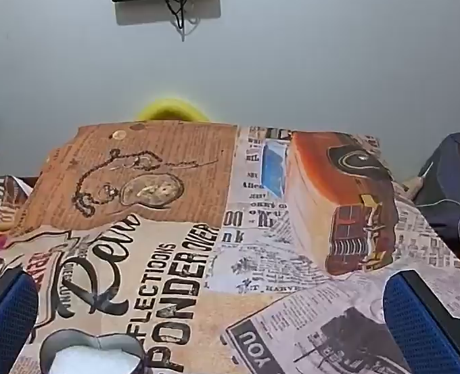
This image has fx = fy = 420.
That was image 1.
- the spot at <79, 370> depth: 34.6 cm
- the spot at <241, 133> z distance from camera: 99.9 cm
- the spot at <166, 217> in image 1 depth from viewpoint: 72.7 cm
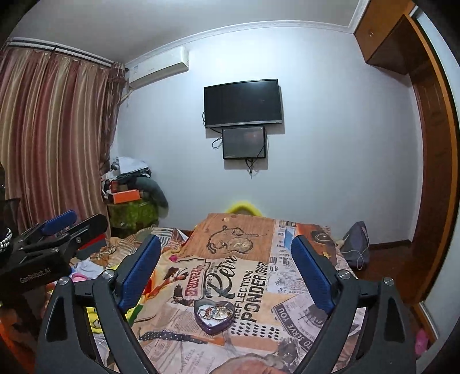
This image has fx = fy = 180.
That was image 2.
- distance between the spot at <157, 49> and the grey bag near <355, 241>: 317.0 cm
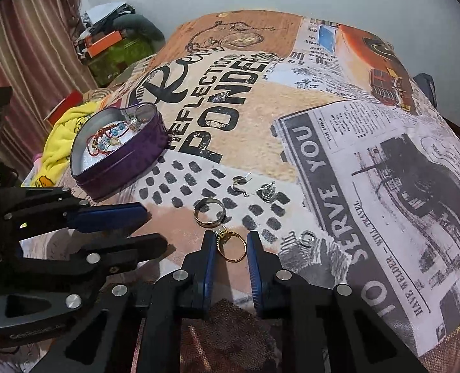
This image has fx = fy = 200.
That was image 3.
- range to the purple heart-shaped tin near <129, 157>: 14.8 cm
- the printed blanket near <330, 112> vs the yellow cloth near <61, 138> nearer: the printed blanket
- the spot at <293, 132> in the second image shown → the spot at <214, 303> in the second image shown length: 152.1 cm
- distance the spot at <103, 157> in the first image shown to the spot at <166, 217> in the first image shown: 27.1 cm
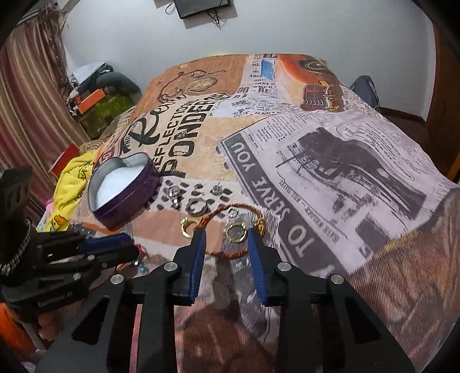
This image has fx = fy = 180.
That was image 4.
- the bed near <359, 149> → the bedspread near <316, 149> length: 5.6 cm
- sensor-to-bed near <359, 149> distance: 14.3 cm
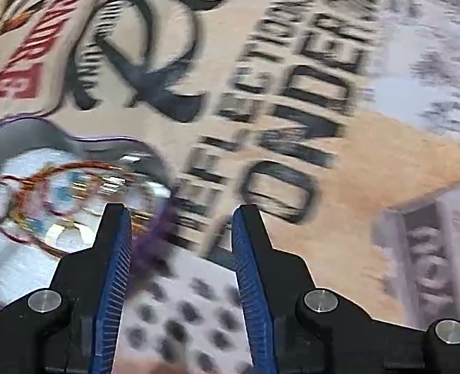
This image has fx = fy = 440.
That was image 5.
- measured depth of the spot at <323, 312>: 8.0 cm
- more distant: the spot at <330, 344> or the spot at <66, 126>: the spot at <66, 126>
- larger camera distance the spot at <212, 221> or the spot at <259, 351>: the spot at <212, 221>
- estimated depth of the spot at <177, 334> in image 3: 5.3 cm
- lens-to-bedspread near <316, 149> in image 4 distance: 18.9 cm
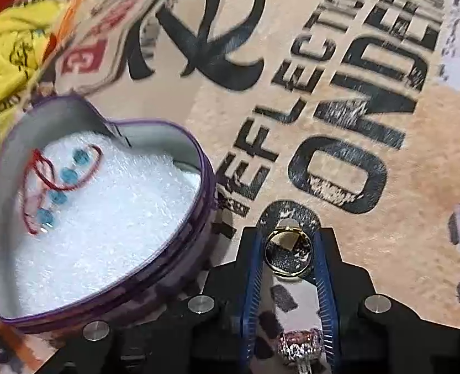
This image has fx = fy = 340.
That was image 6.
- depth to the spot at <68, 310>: 10.0 cm
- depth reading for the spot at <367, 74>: 14.6 cm
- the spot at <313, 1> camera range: 17.5 cm
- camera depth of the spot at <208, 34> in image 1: 155.0 cm
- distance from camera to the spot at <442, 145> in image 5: 22.1 cm
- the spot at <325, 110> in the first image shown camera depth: 163.9 cm
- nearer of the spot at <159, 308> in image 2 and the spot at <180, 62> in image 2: the spot at <159, 308> in image 2
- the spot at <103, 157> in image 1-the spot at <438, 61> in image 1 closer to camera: the spot at <103, 157> in image 1
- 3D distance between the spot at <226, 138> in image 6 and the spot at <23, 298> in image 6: 11.5 cm
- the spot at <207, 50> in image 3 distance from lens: 33.2 cm
